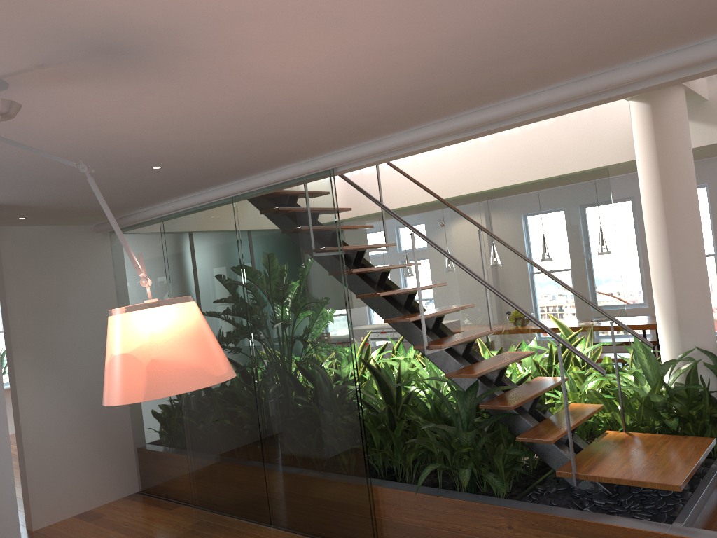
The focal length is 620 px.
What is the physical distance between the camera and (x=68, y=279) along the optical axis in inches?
202

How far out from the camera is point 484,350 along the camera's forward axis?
5430 millimetres

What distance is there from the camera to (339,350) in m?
3.72

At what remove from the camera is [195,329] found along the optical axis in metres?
1.63

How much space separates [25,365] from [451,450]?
339 centimetres

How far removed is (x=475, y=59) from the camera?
86.7 inches

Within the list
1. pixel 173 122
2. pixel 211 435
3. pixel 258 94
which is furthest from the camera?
pixel 211 435

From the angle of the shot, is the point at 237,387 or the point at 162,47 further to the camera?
the point at 237,387

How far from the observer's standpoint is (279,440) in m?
4.13

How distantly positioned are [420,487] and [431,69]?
243 centimetres

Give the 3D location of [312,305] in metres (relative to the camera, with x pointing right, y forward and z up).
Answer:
(-0.28, 3.84, -0.23)

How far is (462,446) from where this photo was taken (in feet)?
11.2

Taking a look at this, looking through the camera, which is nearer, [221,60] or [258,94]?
[221,60]

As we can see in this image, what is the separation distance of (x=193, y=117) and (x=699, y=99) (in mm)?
3620

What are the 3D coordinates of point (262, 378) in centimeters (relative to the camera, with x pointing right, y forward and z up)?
(-65, 419, -74)

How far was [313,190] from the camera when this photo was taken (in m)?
3.77

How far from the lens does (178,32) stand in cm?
168

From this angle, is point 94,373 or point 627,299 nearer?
point 94,373

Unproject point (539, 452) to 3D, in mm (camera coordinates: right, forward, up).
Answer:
(1013, 3476, -1029)

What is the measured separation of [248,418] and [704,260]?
10.4 ft

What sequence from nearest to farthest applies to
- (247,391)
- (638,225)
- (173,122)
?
(173,122) → (247,391) → (638,225)

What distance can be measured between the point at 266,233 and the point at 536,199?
2.60 metres

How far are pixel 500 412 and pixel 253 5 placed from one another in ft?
9.07
